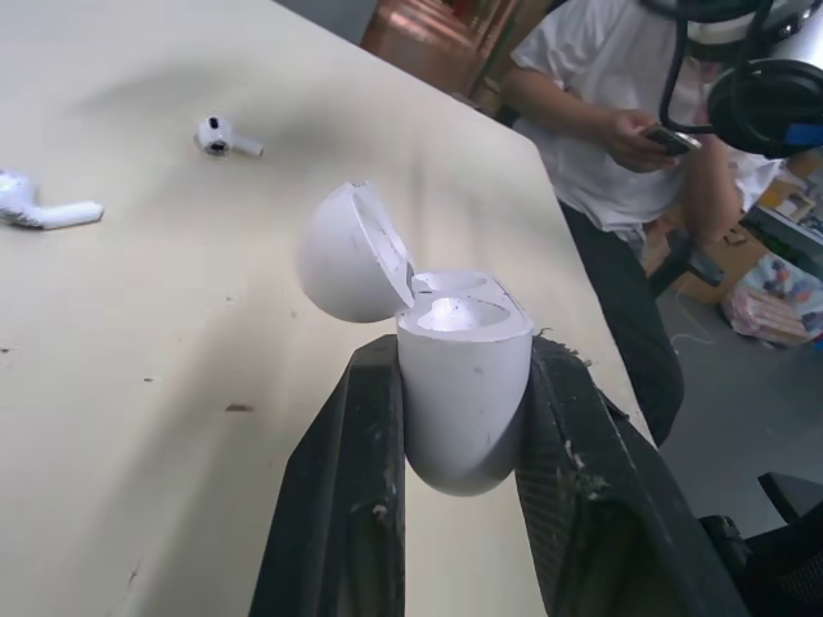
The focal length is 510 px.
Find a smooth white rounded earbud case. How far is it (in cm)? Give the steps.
Location: (347, 243)
Endpoints: (343, 185), (514, 463)
Apparent size = sqrt((514 - 343)^2 + (463 - 185)^2) = 326 px
Actual size: about 5.2 cm
Depth = focal length * actual size / apparent size = 510 * 5.2 / 326 = 8.1 cm
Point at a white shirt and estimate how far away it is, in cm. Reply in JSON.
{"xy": [605, 50], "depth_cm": 92.4}
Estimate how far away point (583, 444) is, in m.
0.06
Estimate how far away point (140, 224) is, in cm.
20.9
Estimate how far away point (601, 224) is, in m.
0.97
